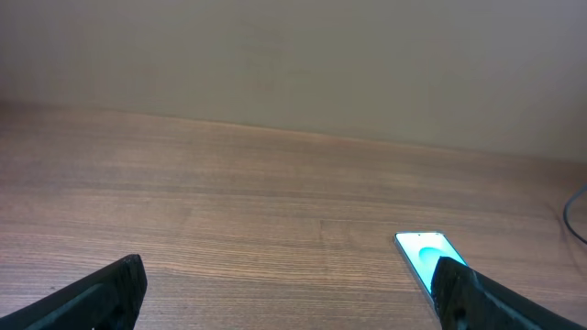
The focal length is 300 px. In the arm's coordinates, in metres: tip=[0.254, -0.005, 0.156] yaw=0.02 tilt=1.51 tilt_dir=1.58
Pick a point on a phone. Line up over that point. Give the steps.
Phone: at (423, 247)
Going straight down, the gripper lands: below the picture
Gap right in the picture ≈ 0.181 m
Gap up in the picture ≈ 0.196 m
Picture right, in the arm's axes = (cos(yaw), sin(yaw)) = (cos(0.02), sin(0.02)) = (1.000, 0.020)
Picture up, in the arm's axes = (-sin(yaw), cos(yaw)) = (-0.020, 1.000)
Move = gap right · picture right + gap up · picture up = 0.181 · (1.000, 0.020) + 0.196 · (-0.020, 1.000) = (0.177, 0.200) m
New position = tip + move = (0.254, -0.005) + (0.177, 0.200) = (0.431, 0.195) m
Length of the move = √(0.177² + 0.200²) = 0.267 m
Lined up to begin with (within 0.02 m)? 0.267 ≥ 0.02, so no
